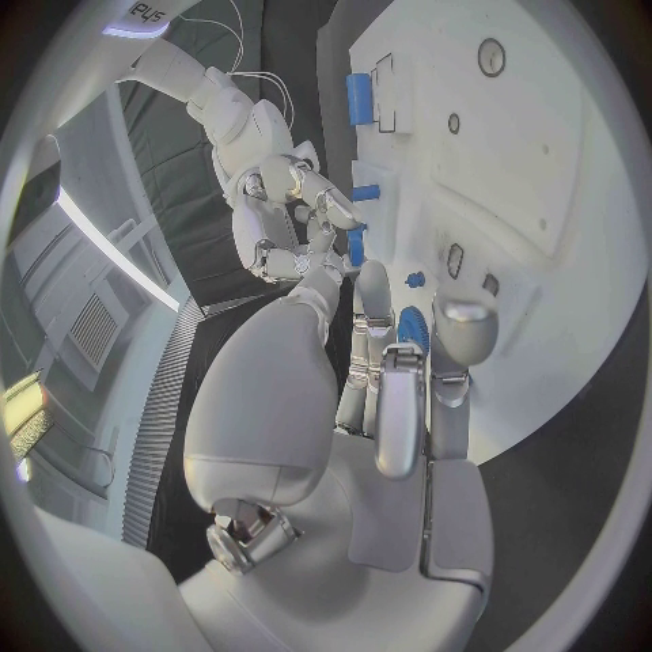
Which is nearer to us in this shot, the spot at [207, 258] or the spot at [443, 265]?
spot at [443, 265]
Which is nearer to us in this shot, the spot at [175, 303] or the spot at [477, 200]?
spot at [477, 200]
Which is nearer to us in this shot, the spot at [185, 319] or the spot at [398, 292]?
spot at [398, 292]
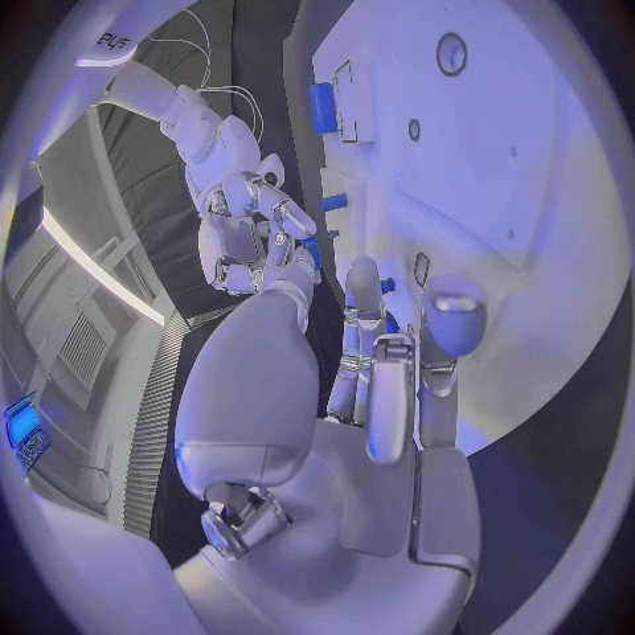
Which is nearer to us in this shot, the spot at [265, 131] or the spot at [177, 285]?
spot at [265, 131]
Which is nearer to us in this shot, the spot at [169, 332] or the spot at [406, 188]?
spot at [406, 188]
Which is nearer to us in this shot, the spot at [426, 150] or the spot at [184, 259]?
spot at [426, 150]
